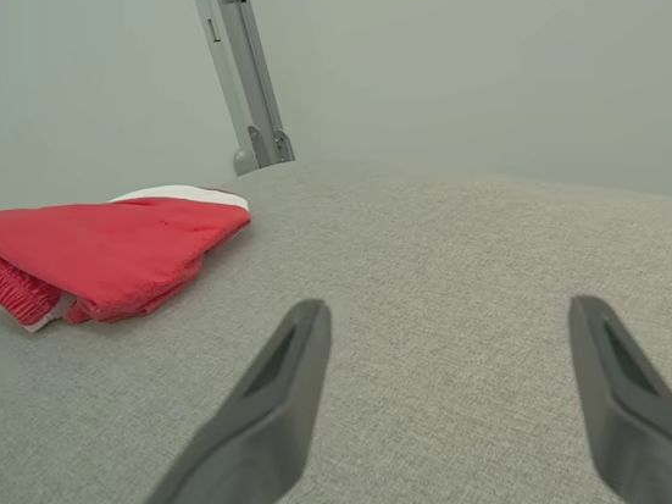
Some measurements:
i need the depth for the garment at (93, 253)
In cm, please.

about 43.3 cm

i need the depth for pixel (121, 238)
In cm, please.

about 45.4 cm

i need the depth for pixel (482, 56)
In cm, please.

about 86.8 cm

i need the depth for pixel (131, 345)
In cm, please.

about 40.1 cm

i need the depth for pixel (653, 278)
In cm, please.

about 32.7 cm

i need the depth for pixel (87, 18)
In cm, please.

about 89.6 cm

